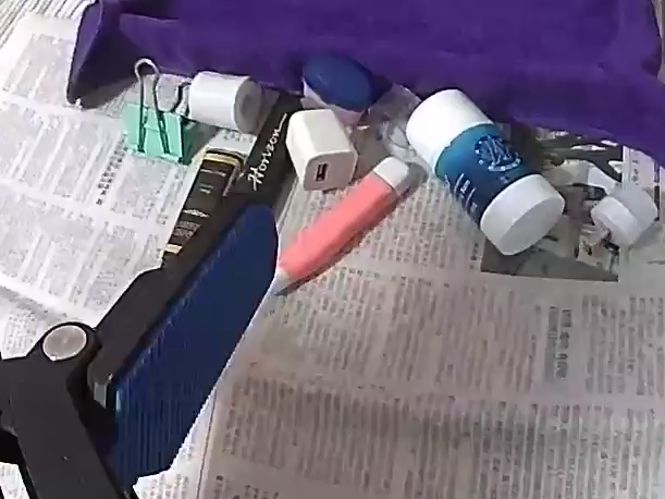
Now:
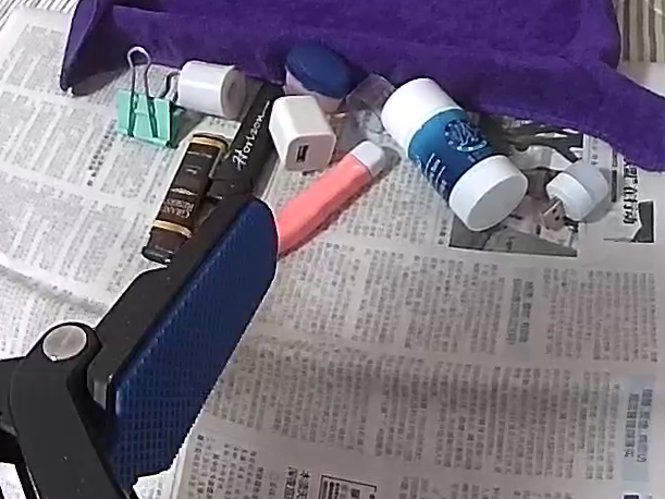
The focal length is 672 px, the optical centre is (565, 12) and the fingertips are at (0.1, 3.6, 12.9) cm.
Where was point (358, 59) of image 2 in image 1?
[380, 68]
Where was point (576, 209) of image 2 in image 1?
[623, 236]
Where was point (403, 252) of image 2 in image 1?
[431, 279]
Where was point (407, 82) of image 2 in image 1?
[433, 93]
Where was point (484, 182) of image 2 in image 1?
[520, 204]
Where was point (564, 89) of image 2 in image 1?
[601, 98]
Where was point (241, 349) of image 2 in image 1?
[258, 380]
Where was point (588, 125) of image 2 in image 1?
[628, 137]
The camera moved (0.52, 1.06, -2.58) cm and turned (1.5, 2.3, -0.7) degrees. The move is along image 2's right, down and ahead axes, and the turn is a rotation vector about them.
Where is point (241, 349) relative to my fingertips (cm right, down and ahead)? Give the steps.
Same point in image 1: (258, 380)
Lens distortion: too large to triangulate
Depth by eye ≈ 24.4 cm
Right of the camera ≈ -14.3 cm
Down from the camera ≈ 14.9 cm
From the fingertips = (right, down, depth) - fingertips = (-14.3, 14.9, 24.4) - (0.1, 3.6, 12.9) = (-14.4, 11.3, 11.5) cm
Would closing now pinch that exact spot? no
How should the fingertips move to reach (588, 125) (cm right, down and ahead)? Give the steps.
Same point in image 1: (628, 137)
Lens distortion: small
With the camera's turn undone = (628, 137) rotated by (-1.5, -2.3, 0.7) degrees = (599, 156)
Shift in y = 156 - 125 = 31 px
Pixels from centre = 156 - 12 = 144 px
Depth = (focal length × move down - pixels from centre × move ahead) / shift = (672 × 1.06 - 144 × (-2.58)) / 31 = (712.32 - (-371.52)) / 31 = 1083.84 / 31 = 35.0 cm
Right of the camera = (x - centre x) × depth / focal length = (588 - 565) × 35.0 / 672 = 1.2 cm
Down from the camera = (y - centre y) × depth / focal length = (125 - 12) × 35.0 / 672 = 5.9 cm
From the fingertips = (right, down, depth) - fingertips = (1.2, 5.9, 35.0) - (0.1, 3.6, 12.9) = (1.1, 2.3, 22.1) cm
Would closing now pinch that exact spot? no
